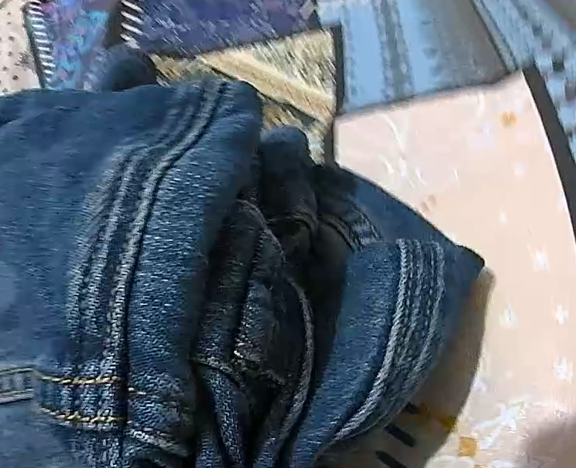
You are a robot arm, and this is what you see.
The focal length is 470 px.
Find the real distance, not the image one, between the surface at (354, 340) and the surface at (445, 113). Approximately 122 mm.
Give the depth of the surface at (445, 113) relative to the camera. Approximately 190 mm.
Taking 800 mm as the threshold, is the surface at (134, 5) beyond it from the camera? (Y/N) N.
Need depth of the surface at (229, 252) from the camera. Approximately 104 mm.
